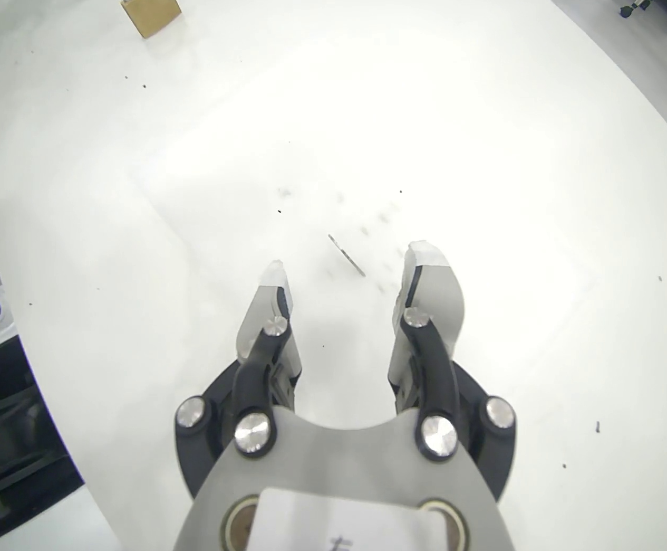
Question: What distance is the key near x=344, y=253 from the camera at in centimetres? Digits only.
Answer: 18.1

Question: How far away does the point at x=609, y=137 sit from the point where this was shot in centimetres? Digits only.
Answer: 19.4

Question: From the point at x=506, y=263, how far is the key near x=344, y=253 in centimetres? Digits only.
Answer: 11.9

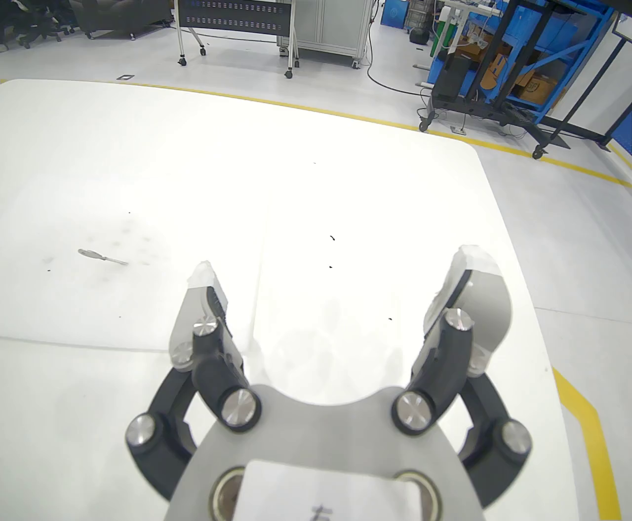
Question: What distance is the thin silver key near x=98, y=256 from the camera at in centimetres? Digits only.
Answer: 22.3

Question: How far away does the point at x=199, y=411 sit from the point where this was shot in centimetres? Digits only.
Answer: 16.8

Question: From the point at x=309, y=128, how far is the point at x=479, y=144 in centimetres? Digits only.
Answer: 196.3

